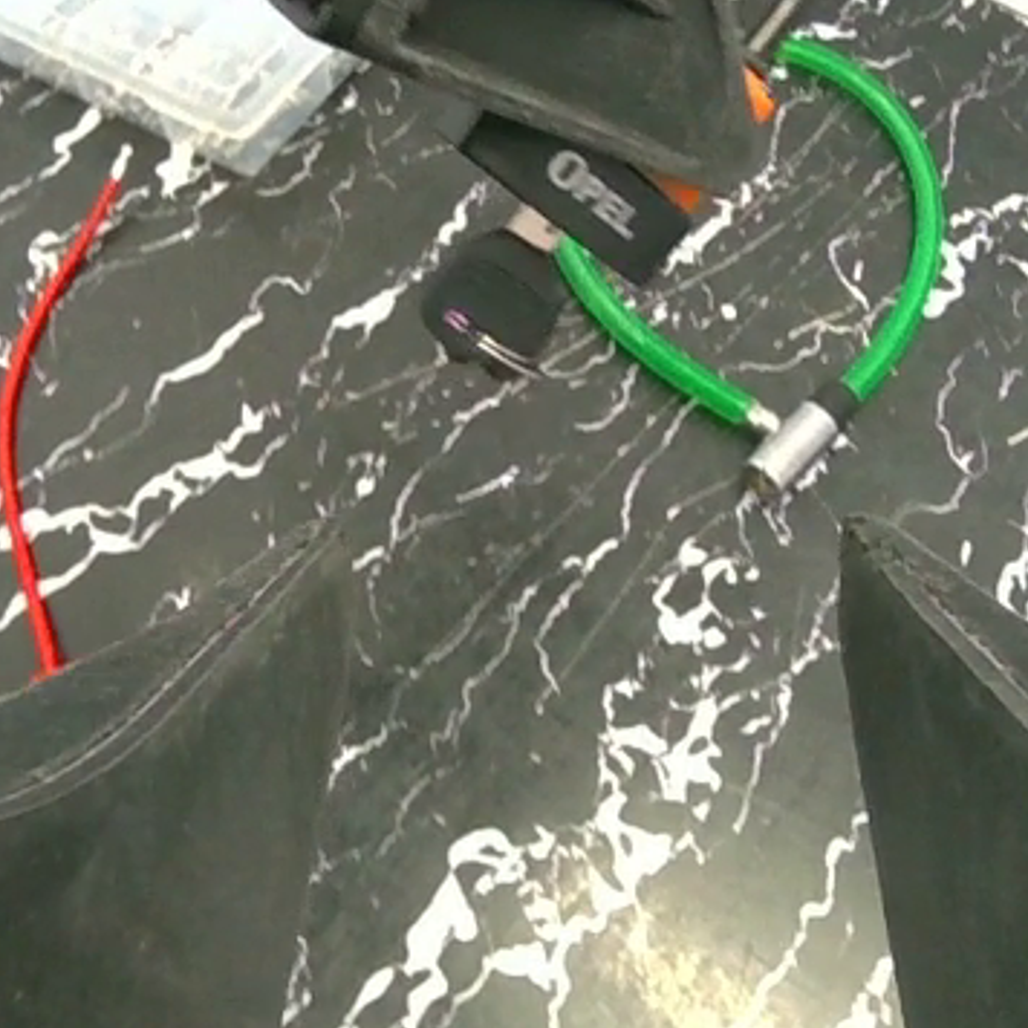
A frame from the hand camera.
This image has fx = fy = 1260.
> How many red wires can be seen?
There is one red wire.
> How wide does the hand have to open to take the black key at pixel (495, 301)? Tell me briefly.
Around 0.024 m, I'd say.
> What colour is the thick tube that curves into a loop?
Bright green
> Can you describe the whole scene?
A black surface with white marble-like veins holds a green cable loop with a metal cylinder, a black item marked OPEL, and a red wire on the left. Part of a clear plastic case is at the top left, and a dark object covers part of the top. Dark gripper fingers come in from the lower left and right.
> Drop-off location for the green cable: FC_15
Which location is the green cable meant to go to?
FC_15
